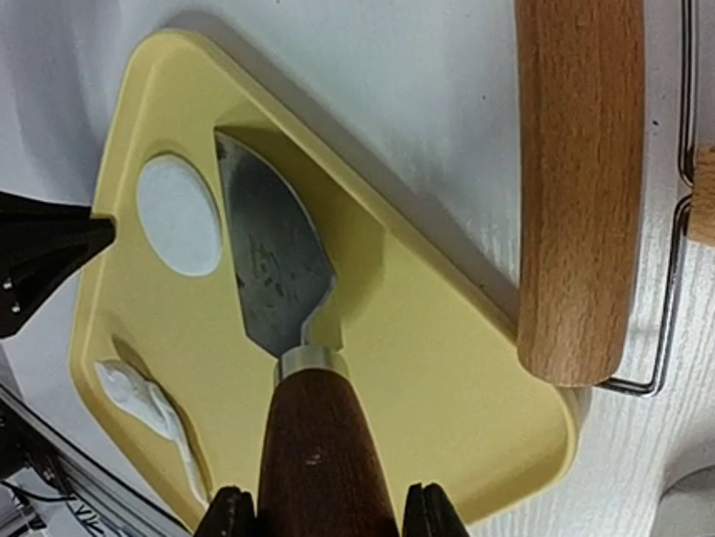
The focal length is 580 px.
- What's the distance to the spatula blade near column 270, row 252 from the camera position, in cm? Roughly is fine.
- approximately 19 centimetres
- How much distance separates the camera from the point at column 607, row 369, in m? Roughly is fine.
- approximately 0.14 metres
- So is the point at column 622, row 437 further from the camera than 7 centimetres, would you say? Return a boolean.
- true
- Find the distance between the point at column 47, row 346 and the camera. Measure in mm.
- approximately 423 millimetres
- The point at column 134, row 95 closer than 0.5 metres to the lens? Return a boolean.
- true
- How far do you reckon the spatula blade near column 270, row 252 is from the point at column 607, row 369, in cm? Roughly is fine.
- approximately 11 centimetres
